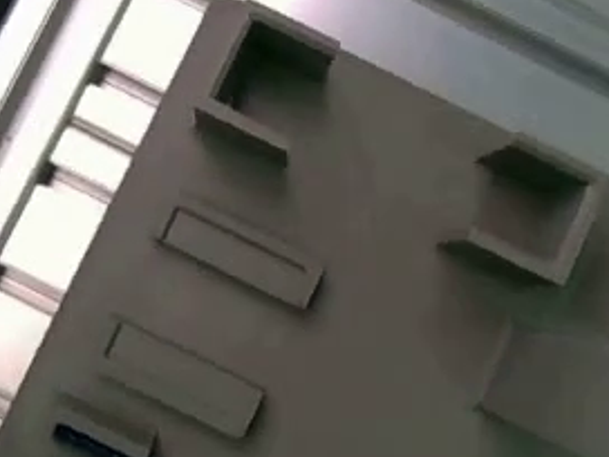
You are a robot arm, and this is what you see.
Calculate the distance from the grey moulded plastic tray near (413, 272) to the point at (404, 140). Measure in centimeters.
5

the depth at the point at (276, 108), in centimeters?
31

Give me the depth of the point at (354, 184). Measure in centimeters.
31

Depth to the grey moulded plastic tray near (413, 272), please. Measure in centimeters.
31

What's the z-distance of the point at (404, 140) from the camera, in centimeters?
31

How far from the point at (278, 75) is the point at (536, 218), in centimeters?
10

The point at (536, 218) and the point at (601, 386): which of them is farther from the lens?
point at (536, 218)

